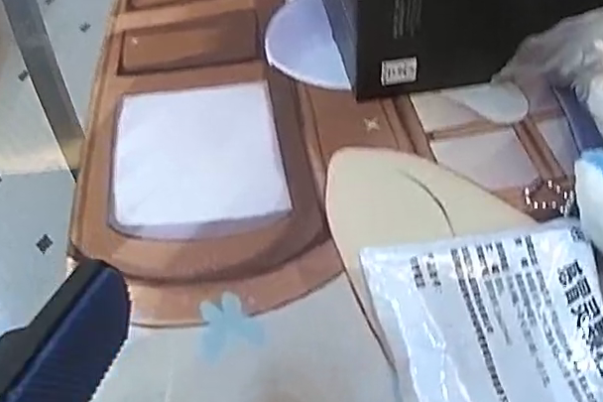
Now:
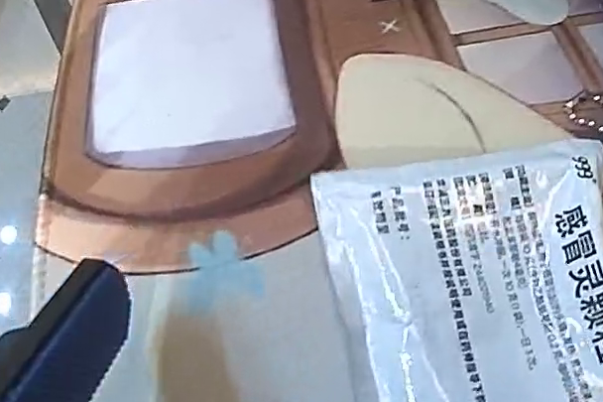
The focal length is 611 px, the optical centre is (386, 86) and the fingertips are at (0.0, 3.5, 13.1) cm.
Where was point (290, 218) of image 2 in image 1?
[287, 284]
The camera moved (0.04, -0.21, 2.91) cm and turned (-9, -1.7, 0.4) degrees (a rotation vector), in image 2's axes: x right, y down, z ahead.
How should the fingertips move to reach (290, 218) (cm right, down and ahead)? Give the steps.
Match in image 1: (287, 284)
Lens distortion: too large to triangulate
Depth ≈ 13.8 cm
Right of the camera = (x - centre x) × depth / focal length = (290 - 386) × 13.8 / 611 = -2.2 cm
Down from the camera = (y - centre y) × depth / focal length = (218 - 86) × 13.8 / 611 = 3.0 cm
Offset = (right, down, depth) - fingertips = (-2.2, 3.0, 13.8) - (0.0, 3.5, 13.1) = (-2.2, -0.5, 0.7) cm
Between the fingers? maybe
